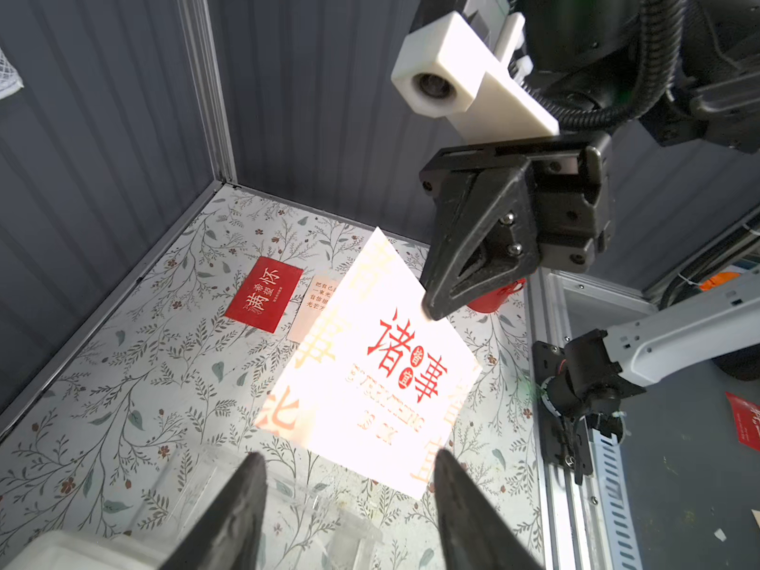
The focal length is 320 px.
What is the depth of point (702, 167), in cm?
52.2
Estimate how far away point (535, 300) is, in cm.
66.1
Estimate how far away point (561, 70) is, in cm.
18.4
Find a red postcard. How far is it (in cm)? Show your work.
Position in the image: (263, 293)
Edges: (248, 325), (279, 261)
Size in the image = sqrt((279 - 248)^2 + (325 - 261)^2) = 71 px
Physical size: about 13.7 cm
Depth = focal length * physical size / size in the image = 320 * 13.7 / 71 = 61.7 cm
